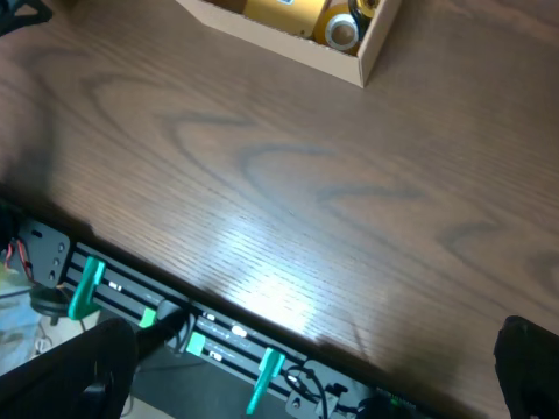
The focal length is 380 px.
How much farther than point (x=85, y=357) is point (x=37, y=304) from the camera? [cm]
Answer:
38.2
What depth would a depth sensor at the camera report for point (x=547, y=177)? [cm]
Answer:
35.2
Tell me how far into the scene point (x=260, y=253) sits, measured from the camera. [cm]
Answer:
43.1
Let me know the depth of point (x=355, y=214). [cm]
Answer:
40.2
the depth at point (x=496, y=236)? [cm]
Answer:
36.9
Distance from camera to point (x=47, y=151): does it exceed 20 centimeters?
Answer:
yes
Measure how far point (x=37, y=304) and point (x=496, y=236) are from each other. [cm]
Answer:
51.8
